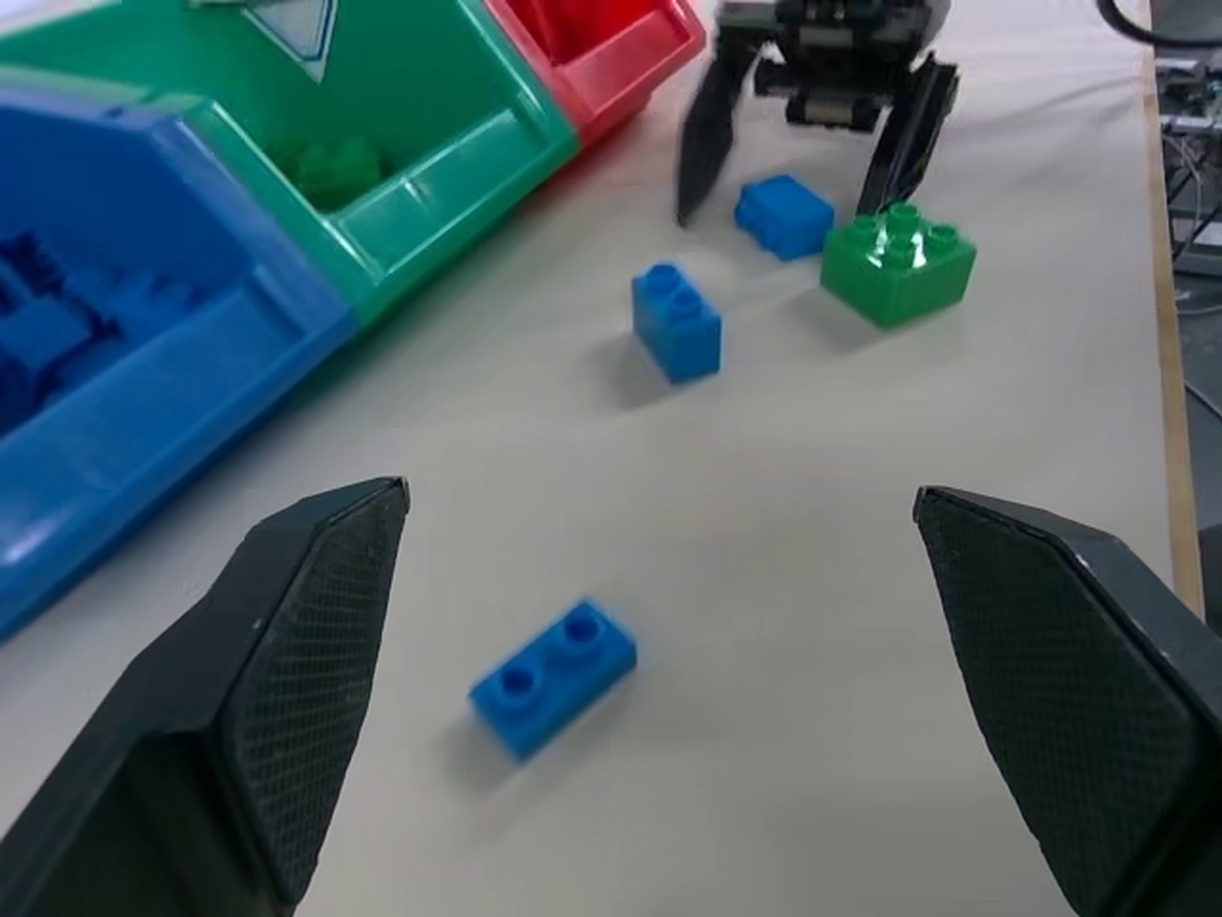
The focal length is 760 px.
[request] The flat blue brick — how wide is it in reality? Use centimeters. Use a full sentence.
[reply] A gripper closing on the flat blue brick needs an opening of about 1.7 cm.
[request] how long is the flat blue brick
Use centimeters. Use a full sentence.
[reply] The longest measurement of the flat blue brick is around 3.2 cm.
